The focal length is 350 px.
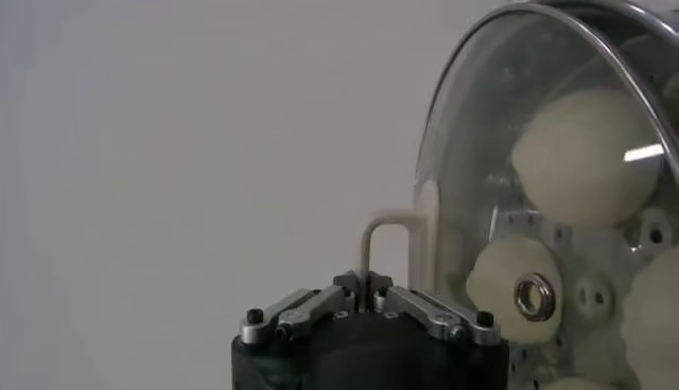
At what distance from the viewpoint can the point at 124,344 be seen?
485 mm

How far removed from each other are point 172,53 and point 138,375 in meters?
0.483

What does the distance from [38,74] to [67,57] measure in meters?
0.047

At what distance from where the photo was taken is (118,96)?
53.2 cm

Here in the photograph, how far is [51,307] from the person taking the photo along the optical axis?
19.01 inches

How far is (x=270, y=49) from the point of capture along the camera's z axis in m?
0.586

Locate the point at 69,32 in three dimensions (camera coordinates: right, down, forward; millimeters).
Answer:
(-414, -258, 532)

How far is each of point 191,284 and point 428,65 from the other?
534 mm

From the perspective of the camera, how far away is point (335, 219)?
1.821 feet

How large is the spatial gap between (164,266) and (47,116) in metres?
0.285

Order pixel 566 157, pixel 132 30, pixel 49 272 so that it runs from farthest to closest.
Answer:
pixel 132 30
pixel 49 272
pixel 566 157

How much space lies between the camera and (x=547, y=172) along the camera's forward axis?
0.654ft

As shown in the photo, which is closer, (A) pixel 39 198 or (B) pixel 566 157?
(B) pixel 566 157

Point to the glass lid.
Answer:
(509, 190)

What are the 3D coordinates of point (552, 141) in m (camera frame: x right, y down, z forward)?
(0.121, -0.034, 0.197)

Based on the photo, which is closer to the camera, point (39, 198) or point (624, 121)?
point (624, 121)

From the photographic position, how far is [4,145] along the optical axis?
1.648ft

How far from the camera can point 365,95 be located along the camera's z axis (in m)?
0.600
